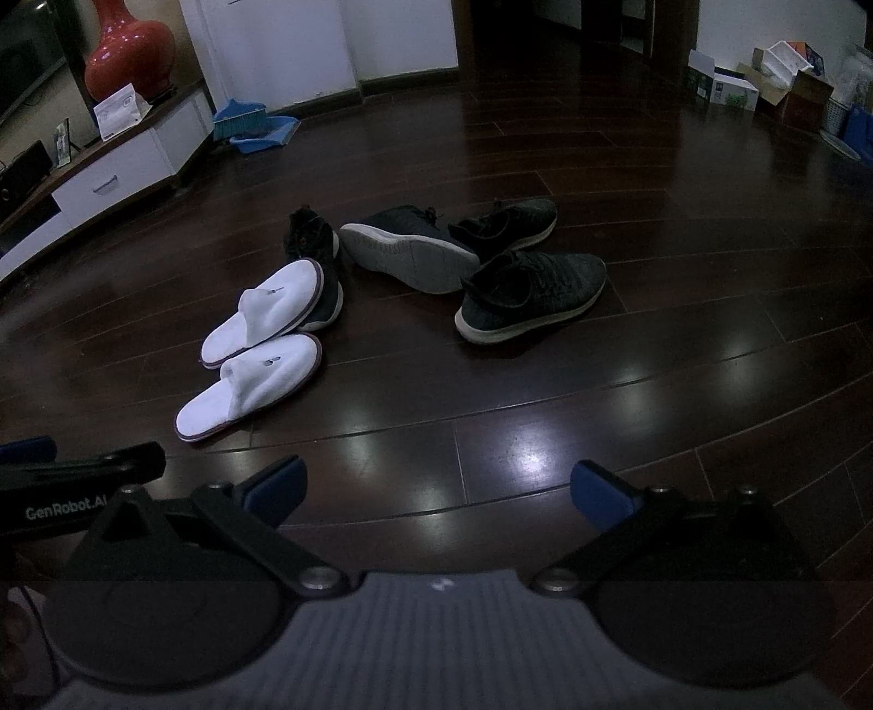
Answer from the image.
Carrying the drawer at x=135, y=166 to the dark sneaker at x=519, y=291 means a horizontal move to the right in the frame.
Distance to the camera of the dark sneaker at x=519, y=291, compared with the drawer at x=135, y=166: closer.
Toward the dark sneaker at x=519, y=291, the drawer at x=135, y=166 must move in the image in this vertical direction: down.
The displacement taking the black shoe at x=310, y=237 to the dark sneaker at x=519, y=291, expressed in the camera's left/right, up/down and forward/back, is 33 cm right, 13 cm down and 13 cm back.
